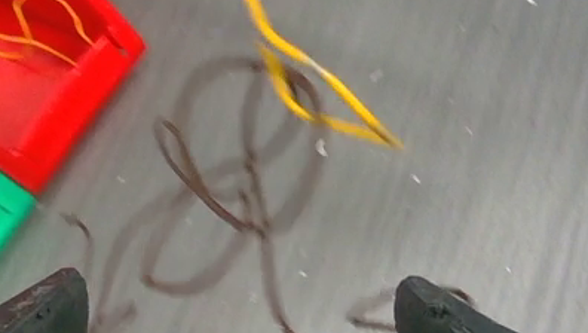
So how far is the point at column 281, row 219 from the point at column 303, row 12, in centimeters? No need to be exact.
About 15 cm
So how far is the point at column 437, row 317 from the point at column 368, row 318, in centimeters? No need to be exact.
About 28 cm
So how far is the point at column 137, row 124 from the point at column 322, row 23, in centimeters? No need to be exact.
About 15 cm
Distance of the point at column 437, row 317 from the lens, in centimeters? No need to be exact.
About 12 cm
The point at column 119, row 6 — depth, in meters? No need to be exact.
About 0.46 m
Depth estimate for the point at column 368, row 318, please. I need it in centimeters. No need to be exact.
About 38 cm
